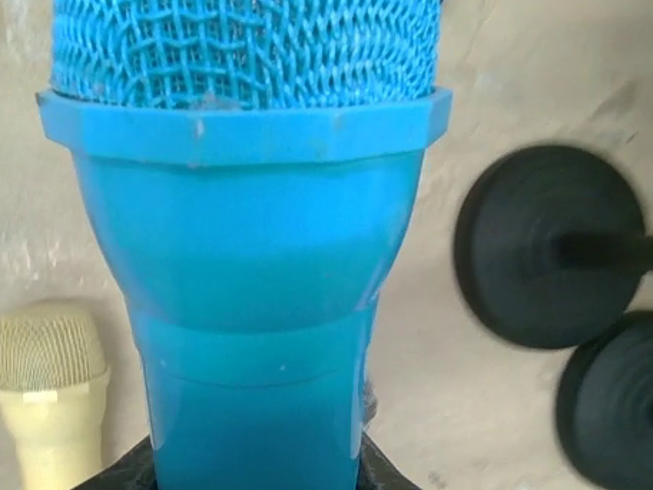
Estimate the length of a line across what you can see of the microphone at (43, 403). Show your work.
Real size ≈ 4.2 cm
Opposite edges: (2, 415), (106, 385)
Size in the image = √((106 − 2)² + (415 − 385)²) = 108 px
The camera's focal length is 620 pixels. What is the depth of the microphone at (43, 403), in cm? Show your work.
Depth = focal length × real size / size in the image = 620 × 4.2 / 108 = 24.1 cm
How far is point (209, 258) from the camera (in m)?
0.073
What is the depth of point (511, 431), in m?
0.344
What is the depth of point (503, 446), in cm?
34.5
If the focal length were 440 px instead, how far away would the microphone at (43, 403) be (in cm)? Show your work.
Depth = focal length × real size / size in the image = 440 × 4.2 / 108 = 17.1 cm
